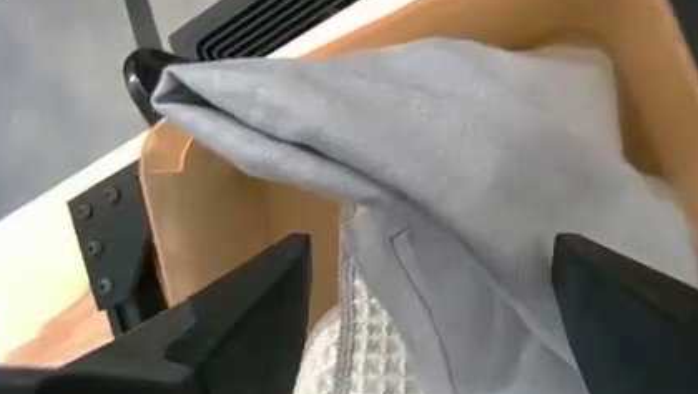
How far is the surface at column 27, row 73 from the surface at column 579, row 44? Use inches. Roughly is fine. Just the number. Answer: 69
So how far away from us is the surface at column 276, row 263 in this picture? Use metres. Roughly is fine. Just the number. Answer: 0.09
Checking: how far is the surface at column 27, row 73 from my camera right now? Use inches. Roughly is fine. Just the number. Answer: 62
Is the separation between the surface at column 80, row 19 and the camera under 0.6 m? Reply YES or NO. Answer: NO
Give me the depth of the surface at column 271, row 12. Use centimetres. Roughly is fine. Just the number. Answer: 59
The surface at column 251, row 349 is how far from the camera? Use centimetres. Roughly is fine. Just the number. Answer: 7
